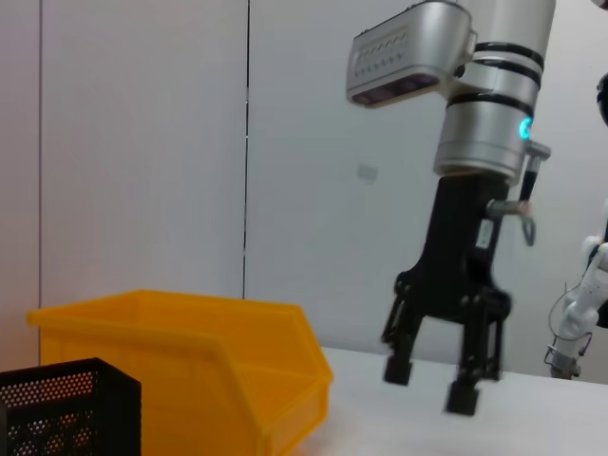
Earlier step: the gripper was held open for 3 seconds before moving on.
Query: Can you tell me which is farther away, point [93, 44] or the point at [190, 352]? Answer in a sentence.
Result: Point [93, 44] is farther.
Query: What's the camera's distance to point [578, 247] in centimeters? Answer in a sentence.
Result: Point [578, 247] sits about 221 cm away.
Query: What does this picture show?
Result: A robot arm with a black two-finger gripper hangs over a white surface near some containers.
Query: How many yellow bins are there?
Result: One
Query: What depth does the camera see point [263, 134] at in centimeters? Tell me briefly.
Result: Depth: 90 cm.
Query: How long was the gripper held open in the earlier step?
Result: It was held open for 3 seconds.
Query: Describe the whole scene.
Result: A silver robot arm with a camera mounted on it and a black gripper reaches down over a white surface. An open yellow-orange bin and a black mesh container sit at the left. Pale wall panels fill the background, and part of another white machine shows at the right edge.
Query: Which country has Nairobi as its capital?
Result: Kenya
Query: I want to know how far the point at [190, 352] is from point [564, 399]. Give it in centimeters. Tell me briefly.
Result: Roughly 46 cm in a straight line.
